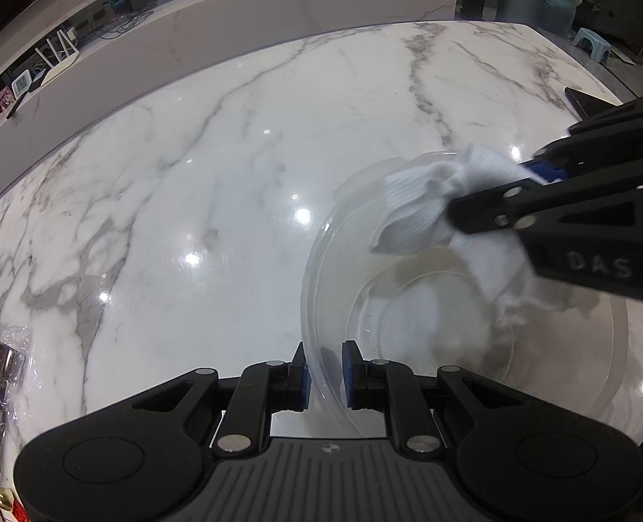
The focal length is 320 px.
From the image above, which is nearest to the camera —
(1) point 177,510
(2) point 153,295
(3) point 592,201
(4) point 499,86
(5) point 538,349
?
(1) point 177,510

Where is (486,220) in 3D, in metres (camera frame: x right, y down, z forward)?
(0.066, -0.017, 0.117)

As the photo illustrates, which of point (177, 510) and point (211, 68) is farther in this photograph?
point (211, 68)

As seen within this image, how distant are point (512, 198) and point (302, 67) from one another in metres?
0.319

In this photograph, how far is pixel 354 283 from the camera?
0.200 meters

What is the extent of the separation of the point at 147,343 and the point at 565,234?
0.777 ft

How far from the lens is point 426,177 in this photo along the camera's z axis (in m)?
0.131

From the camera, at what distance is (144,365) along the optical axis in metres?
0.191

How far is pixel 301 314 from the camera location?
0.190 meters

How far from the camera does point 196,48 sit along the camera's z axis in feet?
3.307

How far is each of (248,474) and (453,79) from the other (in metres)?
0.388

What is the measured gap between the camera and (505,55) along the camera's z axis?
335 mm

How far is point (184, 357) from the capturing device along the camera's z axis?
192 millimetres

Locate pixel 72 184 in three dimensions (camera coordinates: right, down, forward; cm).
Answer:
(-29.3, -9.3, 28.8)

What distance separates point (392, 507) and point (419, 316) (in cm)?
15.6

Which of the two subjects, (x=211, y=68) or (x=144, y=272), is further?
(x=211, y=68)

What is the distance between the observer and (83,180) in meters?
0.286

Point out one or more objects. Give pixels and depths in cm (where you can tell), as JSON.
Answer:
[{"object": "white marble table", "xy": [194, 193], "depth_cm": 25.3}, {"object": "white cloth", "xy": [431, 210], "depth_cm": 13.5}, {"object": "clear plastic bowl", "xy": [410, 314]}]
